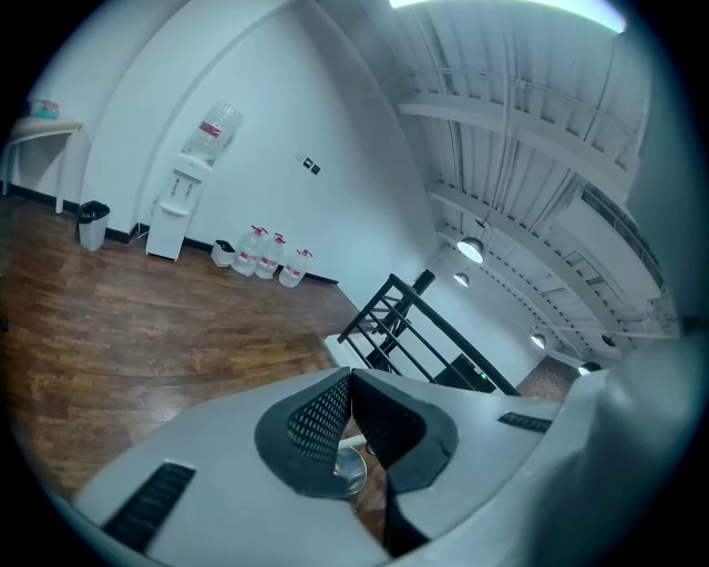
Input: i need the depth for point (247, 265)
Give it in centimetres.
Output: 161.0 centimetres
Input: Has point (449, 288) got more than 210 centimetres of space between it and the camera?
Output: yes
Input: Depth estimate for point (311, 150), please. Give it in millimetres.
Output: 1480 millimetres
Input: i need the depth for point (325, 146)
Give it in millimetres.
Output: 1533 millimetres
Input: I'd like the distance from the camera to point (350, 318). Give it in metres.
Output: 2.520 metres
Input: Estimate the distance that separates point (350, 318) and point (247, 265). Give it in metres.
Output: 1.597 metres
